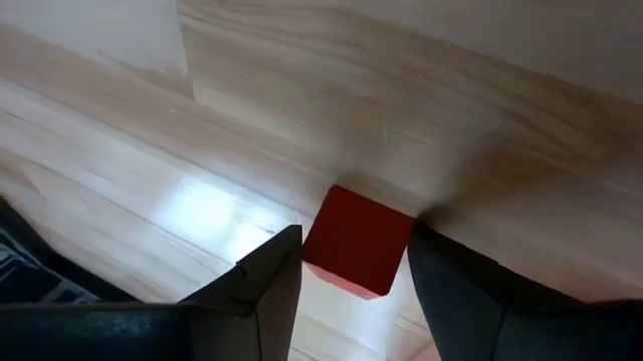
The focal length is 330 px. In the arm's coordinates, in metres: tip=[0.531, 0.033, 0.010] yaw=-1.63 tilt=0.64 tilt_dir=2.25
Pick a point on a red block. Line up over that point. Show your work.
Red block: pixel (359, 239)
Where the gripper would land: (354, 240)
Gap right in the image ≈ 0.003 m
Gap up in the image ≈ 0.010 m
Image right, in the arm's axes = (cos(yaw), sin(yaw)) = (cos(-1.63), sin(-1.63)) = (-0.059, -0.998)
Image up, in the arm's axes = (-sin(yaw), cos(yaw)) = (0.998, -0.059)
Move = gap right × image right + gap up × image up = 0.003 × (-0.059, -0.998) + 0.010 × (0.998, -0.059) = (0.010, -0.004) m
Target = tip + move = (0.531, 0.033) + (0.010, -0.004) = (0.541, 0.029) m
Length of the move = √(0.010² + (-0.004)²) = 0.011 m
Lined up before moving (within 0.02 m)? 0.011 < 0.02, so yes
